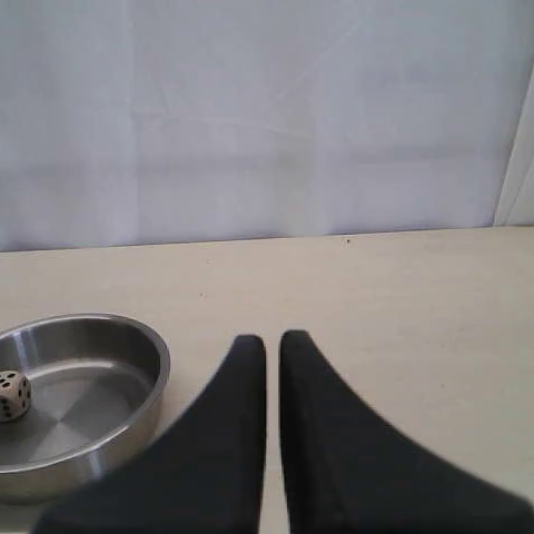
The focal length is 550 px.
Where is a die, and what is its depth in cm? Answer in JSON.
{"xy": [7, 397], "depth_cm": 42.4}
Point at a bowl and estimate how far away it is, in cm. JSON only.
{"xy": [40, 473], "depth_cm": 33.9}
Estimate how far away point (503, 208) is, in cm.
73.1
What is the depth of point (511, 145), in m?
0.697
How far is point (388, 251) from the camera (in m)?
0.691
